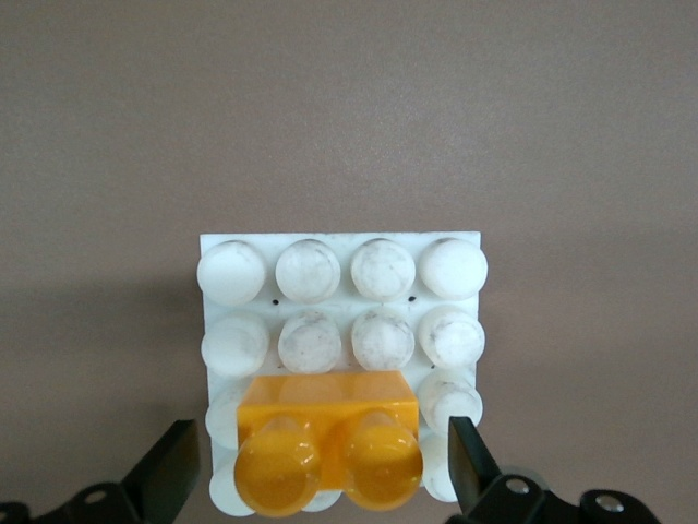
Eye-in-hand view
Operator: Could you estimate how far the yellow block near (328, 436) is from the camera in centimetres? Tell me briefly.
Robot: Estimated at 14.9 centimeters.
Operator: Could you estimate how far the spot at pixel (227, 87) is from the camera in centimetres? Tell me briefly.
Robot: Estimated at 18.2 centimeters.
Operator: Could you estimate how far the spot at pixel (151, 380) is from the camera in centimetres? Tell me briefly.
Robot: Estimated at 19.6 centimeters.
Operator: Could you estimate how far the spot at pixel (193, 145) is from the camera in centimetres? Tell me briefly.
Robot: Estimated at 18.4 centimeters.
Operator: Could you estimate how far the spot at pixel (590, 37) is from the camera in centimetres? Tell me briefly.
Robot: Estimated at 19.1 centimeters.
Operator: Could you estimate how far the spot at pixel (192, 260) is from the camera in centimetres? Tell me briefly.
Robot: Estimated at 19.1 centimeters.
Operator: How far does the spot at pixel (337, 180) lie from the point of view of this shot in centimetres? Tell me briefly.
Robot: I'd say 19.1 centimeters.
